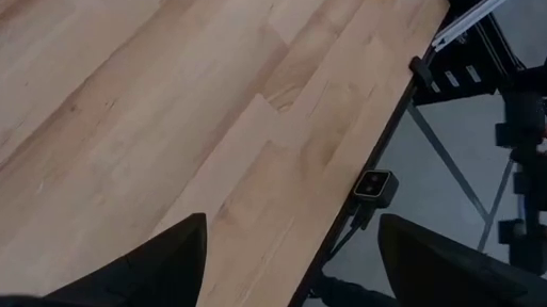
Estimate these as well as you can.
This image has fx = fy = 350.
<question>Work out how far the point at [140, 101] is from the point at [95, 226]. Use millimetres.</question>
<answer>They're about 128 mm apart.</answer>
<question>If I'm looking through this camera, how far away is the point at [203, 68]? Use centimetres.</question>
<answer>Approximately 38.5 cm.</answer>
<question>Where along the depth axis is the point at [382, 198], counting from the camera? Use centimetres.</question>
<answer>I'd say 45.2 cm.</answer>
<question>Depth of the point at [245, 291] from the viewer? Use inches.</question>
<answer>Its depth is about 15.6 in.</answer>
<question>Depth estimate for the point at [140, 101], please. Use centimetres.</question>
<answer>Roughly 34.6 cm from the viewpoint.</answer>
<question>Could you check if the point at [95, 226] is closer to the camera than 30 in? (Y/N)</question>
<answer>Y</answer>
